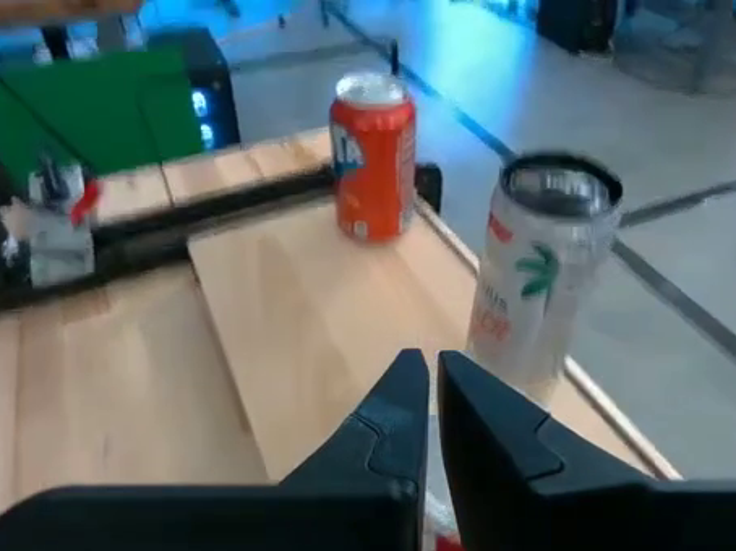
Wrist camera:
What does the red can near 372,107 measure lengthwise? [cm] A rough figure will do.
About 13 centimeters
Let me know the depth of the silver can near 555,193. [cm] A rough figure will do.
About 23 centimeters
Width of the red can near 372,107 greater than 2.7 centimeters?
Yes
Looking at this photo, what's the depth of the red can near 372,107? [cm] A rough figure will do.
About 37 centimeters
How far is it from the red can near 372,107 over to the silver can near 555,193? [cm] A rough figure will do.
About 18 centimeters
